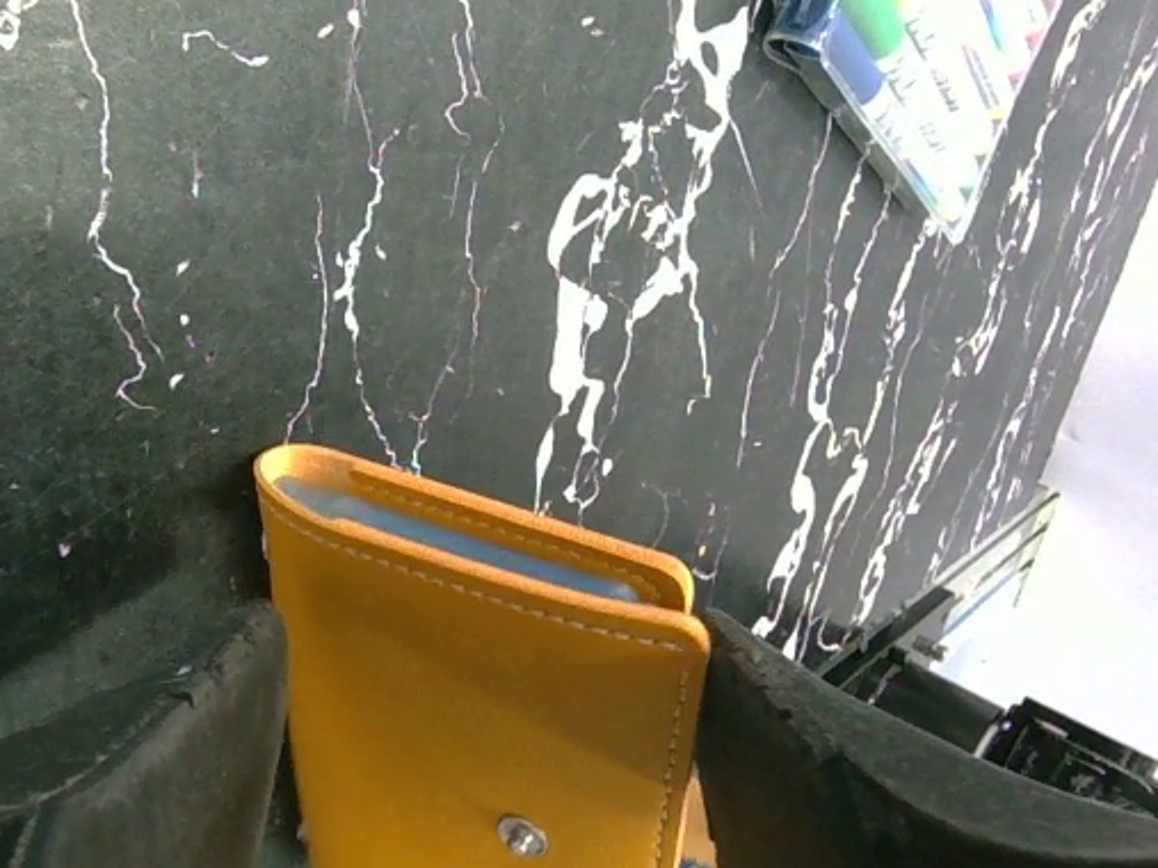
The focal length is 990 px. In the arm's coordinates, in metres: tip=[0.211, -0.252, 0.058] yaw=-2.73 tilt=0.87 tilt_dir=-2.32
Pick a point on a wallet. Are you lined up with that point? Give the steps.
Wallet: at (496, 640)
Where the gripper would land if lowered straight down: (480, 613)
Offset right in the picture ~ -0.005 m
Offset up in the picture ~ 0.003 m
Picture right, in the arm's axes = (cos(yaw), sin(yaw)) = (cos(-2.73), sin(-2.73)) = (-0.916, -0.400)
Picture up, in the arm's axes = (-sin(yaw), cos(yaw)) = (0.400, -0.916)
Move = offset right * picture right + offset up * picture up = -0.005 * (-0.916, -0.400) + 0.003 * (0.400, -0.916) = (0.006, -0.001) m
New position = tip + move = (0.211, -0.252) + (0.006, -0.001) = (0.217, -0.253) m
Distance to move = sqrt(0.006**2 + (-0.001)**2) = 0.006 m
Lined up (within 0.02 m)? 0.006 < 0.02, so yes
